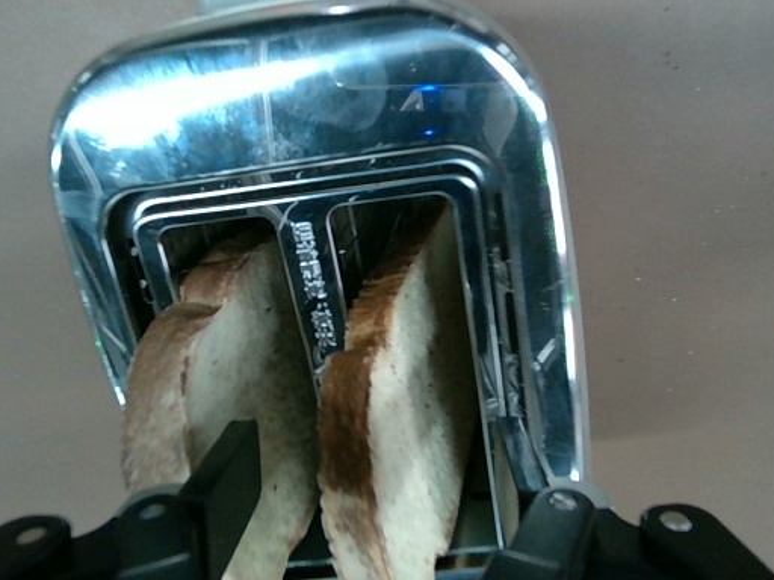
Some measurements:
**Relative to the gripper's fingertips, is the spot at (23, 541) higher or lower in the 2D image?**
lower

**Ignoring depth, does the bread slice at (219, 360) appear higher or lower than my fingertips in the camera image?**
higher

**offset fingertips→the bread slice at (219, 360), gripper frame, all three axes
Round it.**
4 cm left, 2 cm up and 0 cm forward

